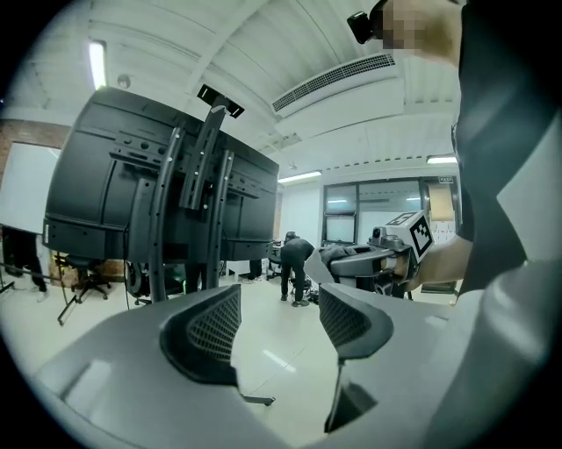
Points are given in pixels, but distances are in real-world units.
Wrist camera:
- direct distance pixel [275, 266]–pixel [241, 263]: 0.9 m
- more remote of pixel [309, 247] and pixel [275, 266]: pixel [275, 266]
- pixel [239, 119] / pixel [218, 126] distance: 1.8 m
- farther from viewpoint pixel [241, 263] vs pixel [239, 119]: pixel [241, 263]
